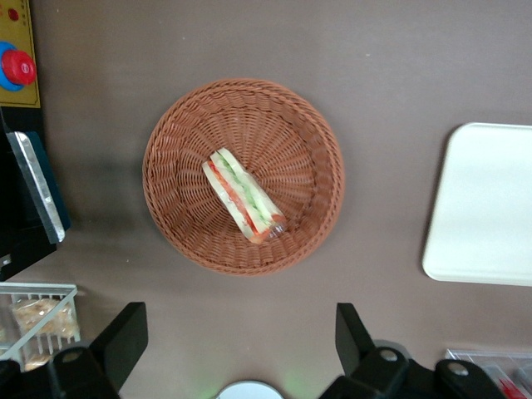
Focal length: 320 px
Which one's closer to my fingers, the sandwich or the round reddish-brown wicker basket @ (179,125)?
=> The sandwich
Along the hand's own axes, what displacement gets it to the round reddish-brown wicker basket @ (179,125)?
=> 11.4 cm left, then 11.4 cm up, then 32.3 cm forward
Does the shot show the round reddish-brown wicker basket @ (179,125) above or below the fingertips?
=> Above
